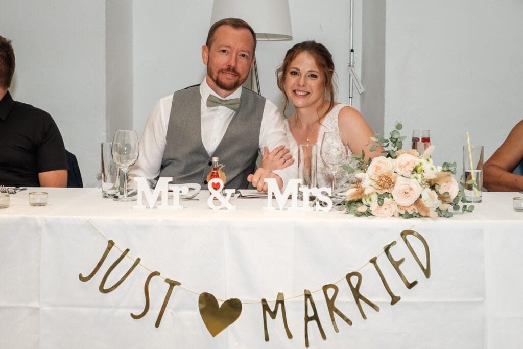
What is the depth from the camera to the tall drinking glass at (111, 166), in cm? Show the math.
Edges: (109, 142), (109, 198)
Physical span parallel to the image plane ~ 18.2 cm
Apparent span = 198 - 142 = 56 px
Focal length ~ 560 px
Depth = focal length * physical span / apparent span = 560 * 18.2 / 56 = 182.0 cm
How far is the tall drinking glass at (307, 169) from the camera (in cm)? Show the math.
Edges: (308, 144), (308, 187)
Physical span parallel to the image plane ~ 13.1 cm
Apparent span = 187 - 144 = 43 px
Depth = focal length * physical span / apparent span = 560 * 13.1 / 43 = 170.6 cm
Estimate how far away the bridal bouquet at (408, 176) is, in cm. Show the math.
Edges: (344, 206), (474, 206)
Physical span parallel to the image plane ~ 35.0 cm
Apparent span = 474 - 344 = 130 px
Depth = focal length * physical span / apparent span = 560 * 35.0 / 130 = 150.8 cm
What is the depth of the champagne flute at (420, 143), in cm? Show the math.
Edges: (420, 130), (420, 154)
Physical span parallel to the image plane ~ 7.9 cm
Apparent span = 154 - 130 = 24 px
Depth = focal length * physical span / apparent span = 560 * 7.9 / 24 = 184.3 cm
